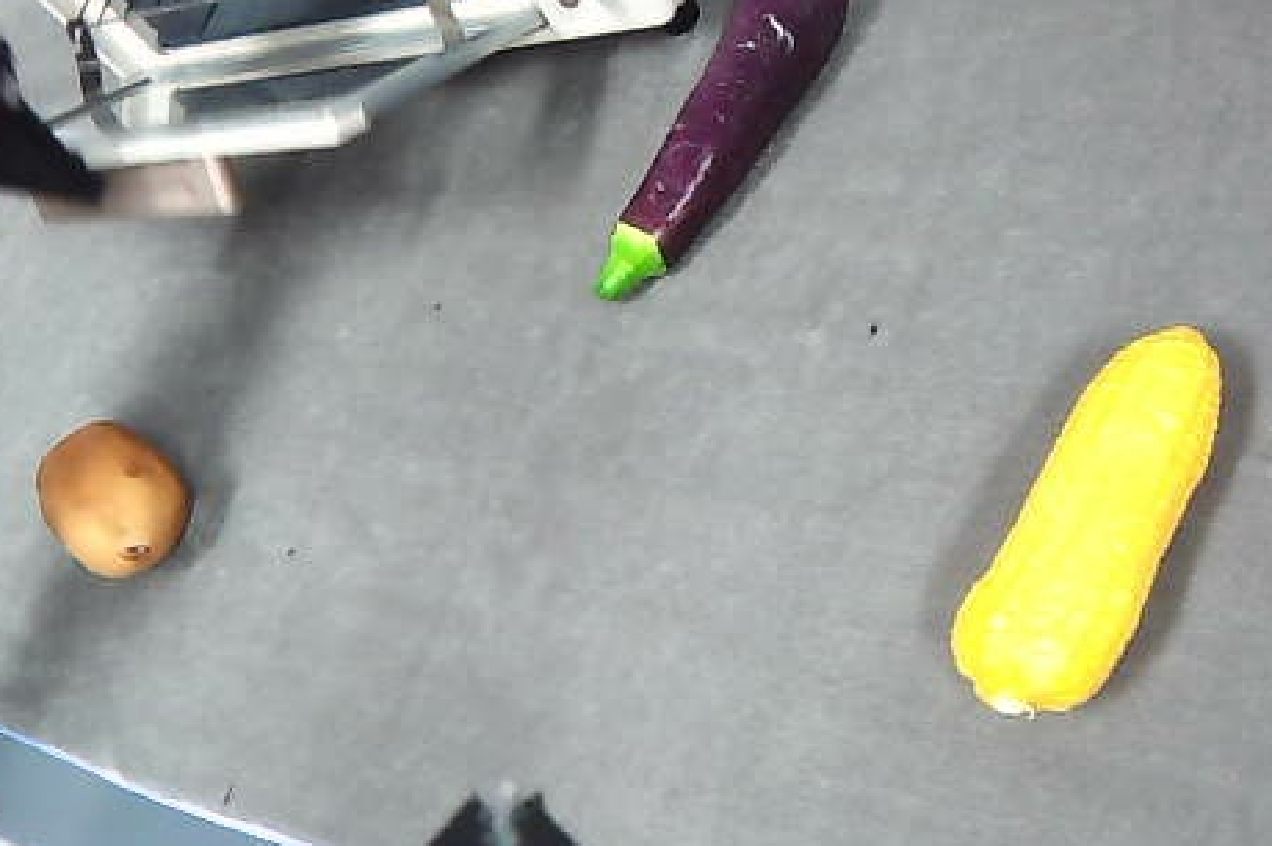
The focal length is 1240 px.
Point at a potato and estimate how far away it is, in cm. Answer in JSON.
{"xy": [117, 504], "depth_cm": 58.2}
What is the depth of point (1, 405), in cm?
74.8
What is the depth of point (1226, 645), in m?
0.38
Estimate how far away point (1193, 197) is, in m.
0.43
